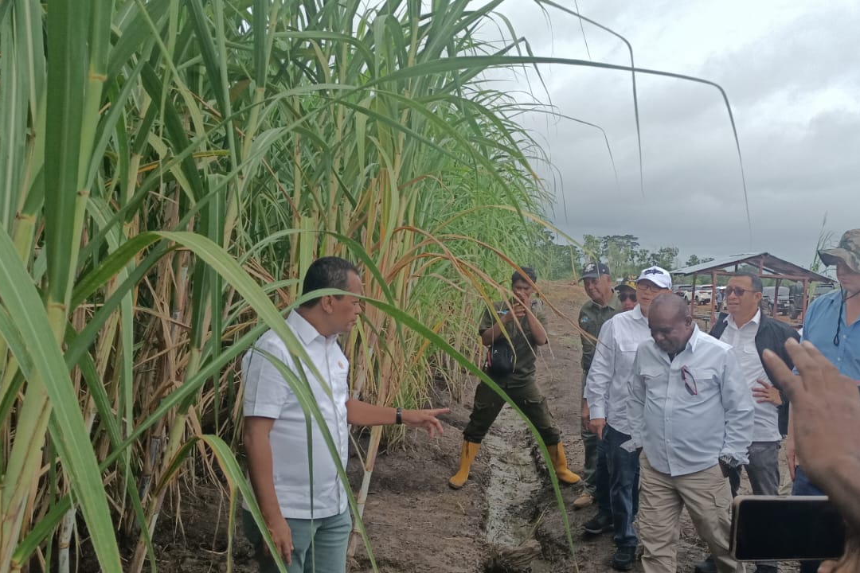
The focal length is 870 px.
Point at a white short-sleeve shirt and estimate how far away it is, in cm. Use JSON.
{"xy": [294, 420], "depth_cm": 306.2}
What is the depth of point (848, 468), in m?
1.644
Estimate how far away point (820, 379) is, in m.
1.714
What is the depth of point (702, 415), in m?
4.591
